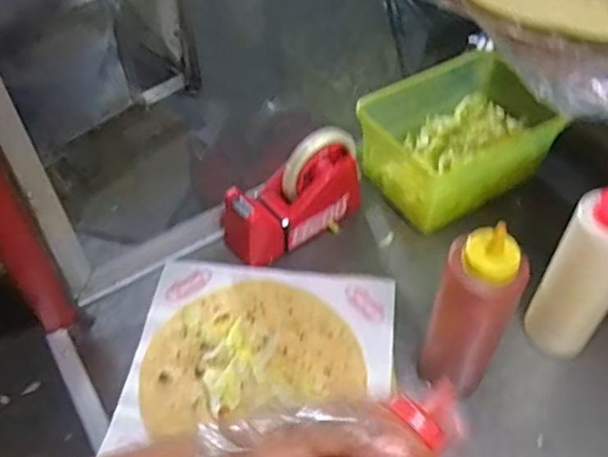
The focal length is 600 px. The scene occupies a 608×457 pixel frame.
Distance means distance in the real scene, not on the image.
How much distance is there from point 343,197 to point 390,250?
0.266 ft

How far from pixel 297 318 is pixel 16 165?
300mm

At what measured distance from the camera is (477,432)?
550 millimetres

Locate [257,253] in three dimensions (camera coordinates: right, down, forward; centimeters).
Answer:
(-5.2, 2.8, 66.9)

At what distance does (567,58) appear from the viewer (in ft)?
1.380

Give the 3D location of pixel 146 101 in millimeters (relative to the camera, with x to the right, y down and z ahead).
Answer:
(-580, -468, 2204)

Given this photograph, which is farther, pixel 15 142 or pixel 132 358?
pixel 132 358

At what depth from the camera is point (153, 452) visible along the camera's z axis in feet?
1.237

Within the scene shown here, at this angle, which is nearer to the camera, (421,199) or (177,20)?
(421,199)

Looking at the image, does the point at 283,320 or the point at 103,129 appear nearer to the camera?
the point at 283,320

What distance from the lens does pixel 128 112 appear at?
2.179 metres

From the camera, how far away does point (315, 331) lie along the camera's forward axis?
0.607 m

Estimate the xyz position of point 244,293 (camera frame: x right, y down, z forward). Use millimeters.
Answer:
(-63, 69, 640)

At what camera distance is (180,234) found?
677 millimetres

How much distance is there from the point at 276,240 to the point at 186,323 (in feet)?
0.450

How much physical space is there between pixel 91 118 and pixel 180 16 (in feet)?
1.844

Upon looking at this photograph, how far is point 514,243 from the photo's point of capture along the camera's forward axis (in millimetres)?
430

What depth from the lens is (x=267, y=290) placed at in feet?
2.113

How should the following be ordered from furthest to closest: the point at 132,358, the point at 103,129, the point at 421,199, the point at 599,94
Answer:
1. the point at 103,129
2. the point at 421,199
3. the point at 132,358
4. the point at 599,94

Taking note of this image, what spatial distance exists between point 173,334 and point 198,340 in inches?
1.09

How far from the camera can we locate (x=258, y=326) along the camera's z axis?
614 millimetres

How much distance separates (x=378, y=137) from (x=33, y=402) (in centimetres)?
149.8

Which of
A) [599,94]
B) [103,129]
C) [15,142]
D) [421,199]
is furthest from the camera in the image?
[103,129]
